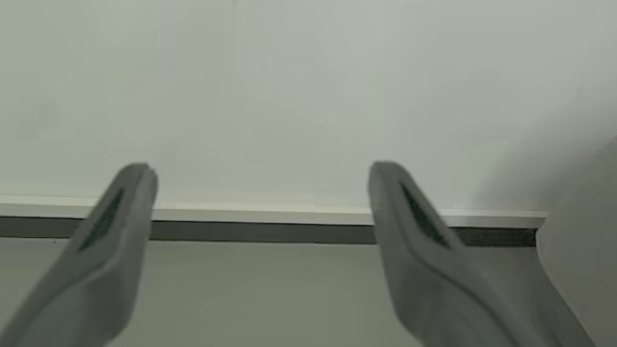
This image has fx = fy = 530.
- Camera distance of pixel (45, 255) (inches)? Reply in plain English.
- Pixel (45, 255) sits 24.5 in from the camera.
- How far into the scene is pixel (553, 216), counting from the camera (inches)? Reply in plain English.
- In this image, the depth of pixel (553, 216) is roughly 26.8 in.
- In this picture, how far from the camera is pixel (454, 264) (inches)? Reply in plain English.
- The distance between the camera and pixel (454, 264) comes out to 3.2 in.
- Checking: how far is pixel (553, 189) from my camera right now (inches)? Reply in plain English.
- Pixel (553, 189) is at a depth of 32.1 in.
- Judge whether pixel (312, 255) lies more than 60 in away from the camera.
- No
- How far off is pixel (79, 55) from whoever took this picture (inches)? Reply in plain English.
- Along the camera's viewing axis, pixel (79, 55) is 20.1 in out.
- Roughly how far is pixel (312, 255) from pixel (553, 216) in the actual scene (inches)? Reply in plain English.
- The segment joining pixel (312, 255) and pixel (553, 216) has a length of 11.7 in.
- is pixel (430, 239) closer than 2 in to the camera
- No
